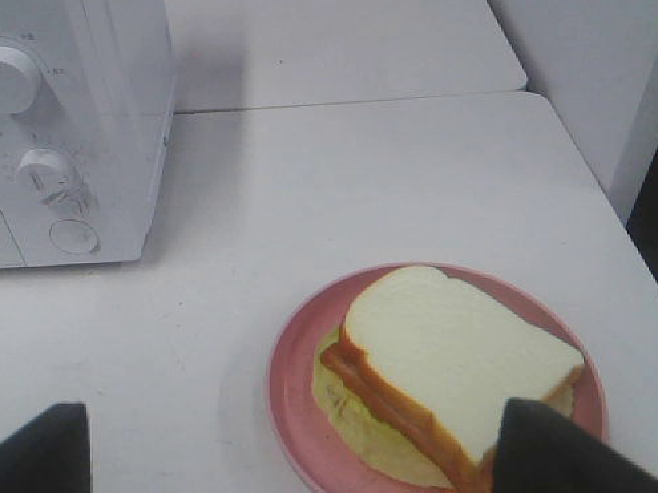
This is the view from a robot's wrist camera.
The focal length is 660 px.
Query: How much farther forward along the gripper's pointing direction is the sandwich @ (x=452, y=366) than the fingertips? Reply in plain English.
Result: The gripper's remaining advance to be level with the sandwich @ (x=452, y=366) is 25.2 centimetres.
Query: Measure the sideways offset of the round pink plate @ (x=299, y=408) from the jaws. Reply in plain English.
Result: The off-center distance of the round pink plate @ (x=299, y=408) from the gripper centerline is 1.0 centimetres to the right.
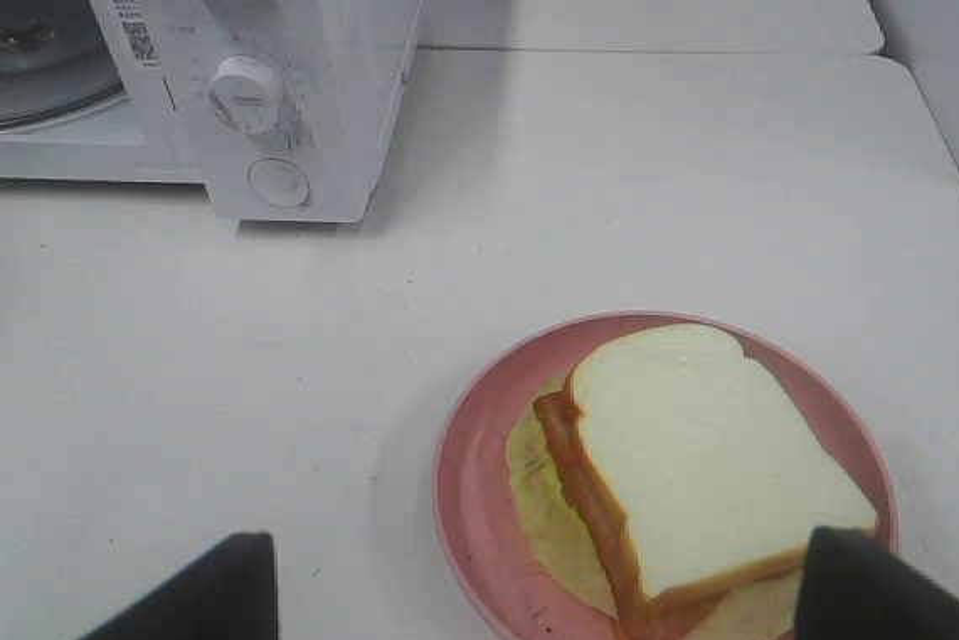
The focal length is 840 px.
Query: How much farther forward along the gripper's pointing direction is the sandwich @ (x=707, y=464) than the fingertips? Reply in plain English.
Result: The gripper's remaining advance to be level with the sandwich @ (x=707, y=464) is 22.3 centimetres.
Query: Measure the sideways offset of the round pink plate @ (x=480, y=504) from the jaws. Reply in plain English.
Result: The off-center distance of the round pink plate @ (x=480, y=504) from the gripper centerline is 2.3 centimetres to the left.
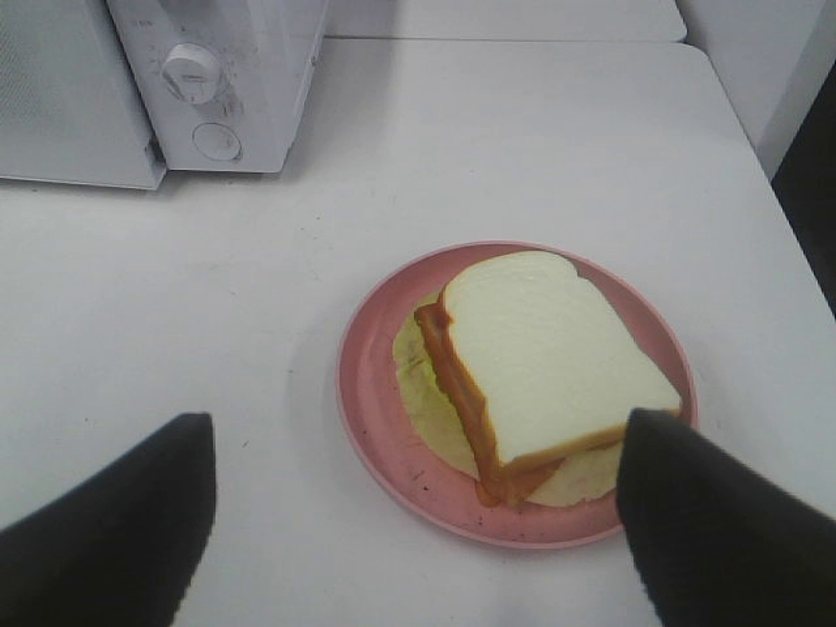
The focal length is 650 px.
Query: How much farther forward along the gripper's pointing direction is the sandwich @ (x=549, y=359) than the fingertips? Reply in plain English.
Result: The gripper's remaining advance to be level with the sandwich @ (x=549, y=359) is 22.3 centimetres.
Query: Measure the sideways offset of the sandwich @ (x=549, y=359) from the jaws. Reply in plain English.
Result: The off-center distance of the sandwich @ (x=549, y=359) from the gripper centerline is 7.8 centimetres to the right.
